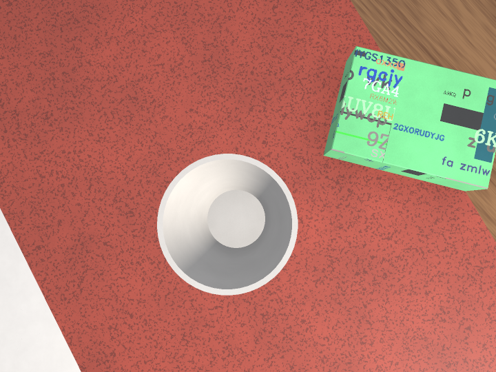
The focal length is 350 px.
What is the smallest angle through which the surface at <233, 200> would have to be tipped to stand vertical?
90 deg
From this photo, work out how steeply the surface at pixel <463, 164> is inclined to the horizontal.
0 deg
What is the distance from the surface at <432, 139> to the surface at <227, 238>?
208 mm
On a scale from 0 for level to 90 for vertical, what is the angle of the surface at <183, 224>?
85 deg
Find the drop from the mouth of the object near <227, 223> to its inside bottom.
129 mm
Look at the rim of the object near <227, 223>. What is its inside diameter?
78 mm
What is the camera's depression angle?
86 deg
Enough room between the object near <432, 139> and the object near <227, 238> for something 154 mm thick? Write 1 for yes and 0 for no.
0
